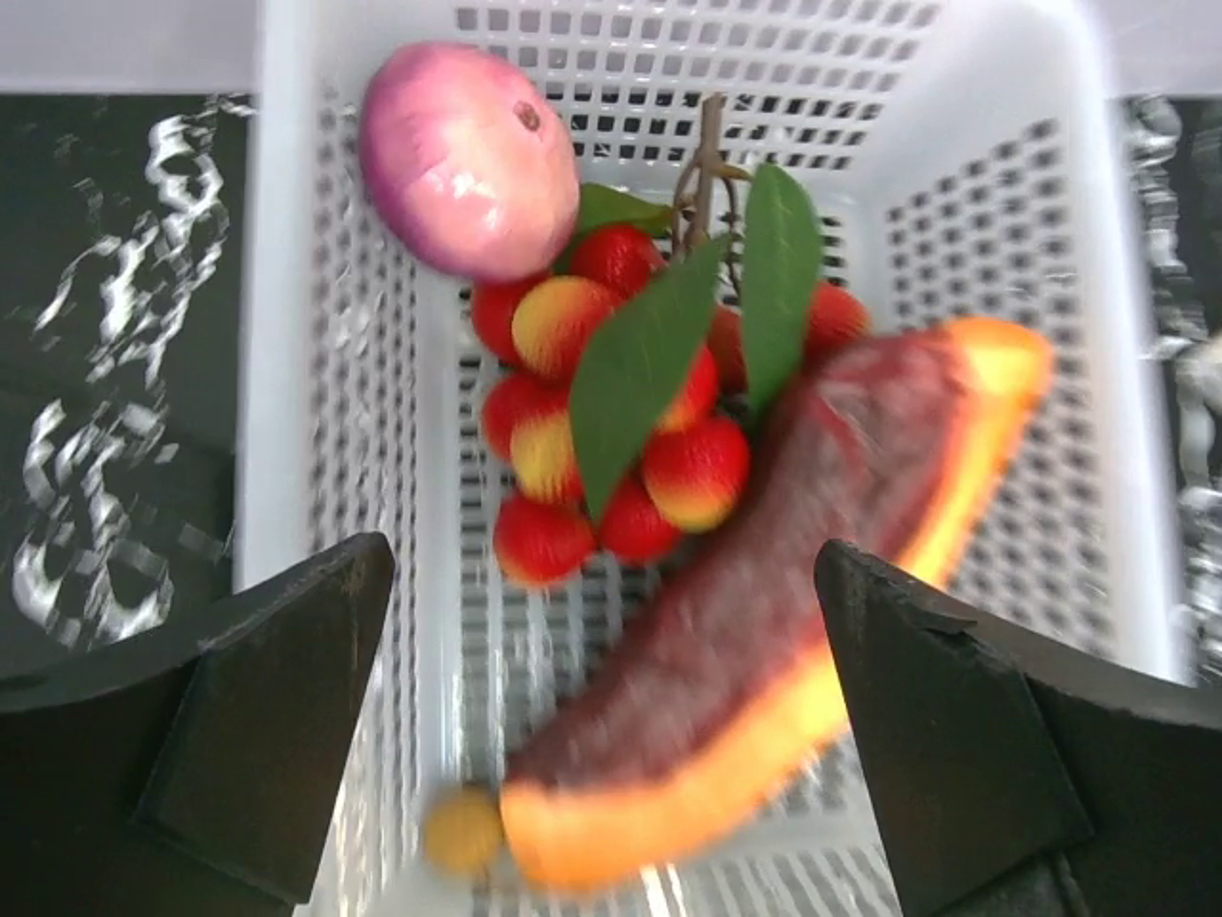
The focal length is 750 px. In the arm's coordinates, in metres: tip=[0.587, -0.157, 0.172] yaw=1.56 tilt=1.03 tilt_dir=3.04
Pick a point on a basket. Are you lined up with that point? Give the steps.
Basket: at (944, 128)
Where the gripper would land if lowered vertically: (556, 569)
Gap right in the picture ≈ 0.137 m
Gap up in the picture ≈ 0.163 m
Picture right, in the arm's axes = (cos(yaw), sin(yaw)) = (cos(1.56), sin(1.56)) = (0.011, 1.000)
Picture up, in the arm's axes = (-sin(yaw), cos(yaw)) = (-1.000, 0.011)
Move = gap right * picture right + gap up * picture up = 0.137 * (0.011, 1.000) + 0.163 * (-1.000, 0.011) = (-0.161, 0.139) m
New position = tip + move = (0.587, -0.157) + (-0.161, 0.139) = (0.426, -0.018) m
Distance to move = sqrt((-0.161)^2 + 0.139^2) = 0.213 m
Lined up (within 0.02 m)? 0.213 >= 0.02, so no
